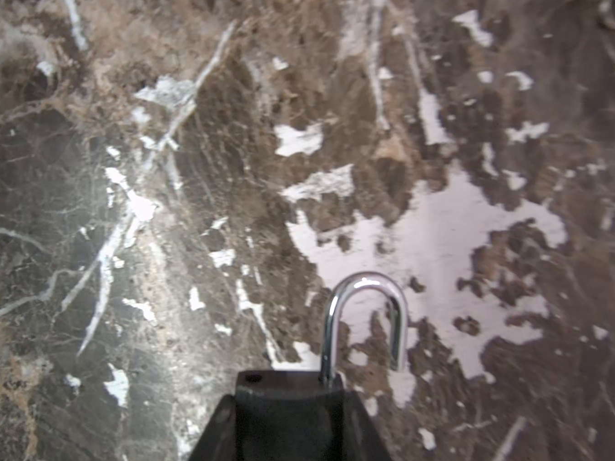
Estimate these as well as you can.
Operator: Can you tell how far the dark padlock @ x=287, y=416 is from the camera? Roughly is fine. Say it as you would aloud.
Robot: eight centimetres
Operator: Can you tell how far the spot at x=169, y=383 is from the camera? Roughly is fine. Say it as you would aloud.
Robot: fifteen centimetres
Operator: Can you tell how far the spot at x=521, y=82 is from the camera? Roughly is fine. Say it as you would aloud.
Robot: sixteen centimetres
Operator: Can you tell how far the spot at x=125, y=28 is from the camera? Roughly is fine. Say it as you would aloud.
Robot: fifteen centimetres
